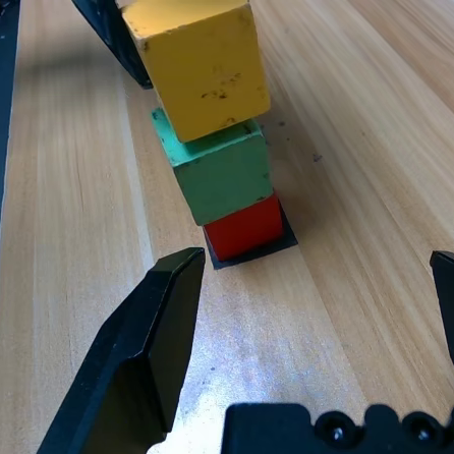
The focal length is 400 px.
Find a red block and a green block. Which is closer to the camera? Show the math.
Red block: at (250, 228), depth ≈ 20.6 cm
Green block: at (221, 168), depth ≈ 16.4 cm
Comparison: 16.4 < 20.6
Closer to the camera: green block
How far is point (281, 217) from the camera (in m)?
0.231
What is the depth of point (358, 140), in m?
0.262
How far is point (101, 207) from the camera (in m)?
0.240
